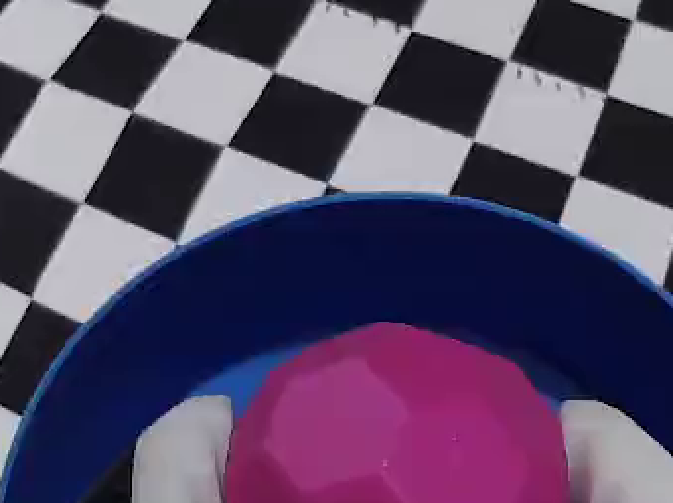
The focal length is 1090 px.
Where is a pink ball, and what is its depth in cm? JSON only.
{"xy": [397, 488], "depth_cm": 9.8}
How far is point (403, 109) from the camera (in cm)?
19.7
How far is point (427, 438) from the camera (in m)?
0.10
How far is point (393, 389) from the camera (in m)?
0.10
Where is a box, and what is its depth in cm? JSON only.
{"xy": [342, 251], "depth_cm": 15.3}
